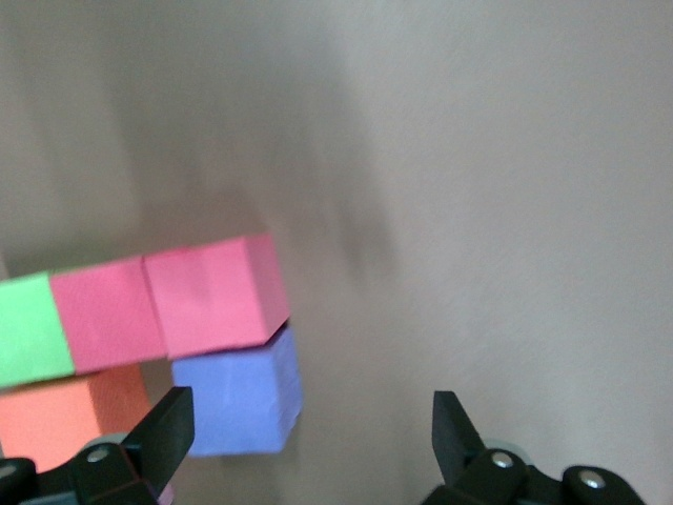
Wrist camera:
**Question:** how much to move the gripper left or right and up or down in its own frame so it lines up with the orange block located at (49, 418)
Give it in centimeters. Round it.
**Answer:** left: 16 cm / down: 4 cm

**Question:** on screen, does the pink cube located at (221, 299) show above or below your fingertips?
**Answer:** above

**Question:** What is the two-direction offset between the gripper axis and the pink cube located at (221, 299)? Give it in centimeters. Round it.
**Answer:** left: 6 cm / up: 3 cm

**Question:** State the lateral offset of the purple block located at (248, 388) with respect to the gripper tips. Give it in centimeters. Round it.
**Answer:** left: 4 cm

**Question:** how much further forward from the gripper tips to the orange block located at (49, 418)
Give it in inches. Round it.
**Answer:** around 3 in

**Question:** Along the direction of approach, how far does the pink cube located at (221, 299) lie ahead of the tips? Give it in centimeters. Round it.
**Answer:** around 7 cm

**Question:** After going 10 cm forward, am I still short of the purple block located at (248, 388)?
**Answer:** nope

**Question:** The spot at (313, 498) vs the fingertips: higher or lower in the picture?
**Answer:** lower

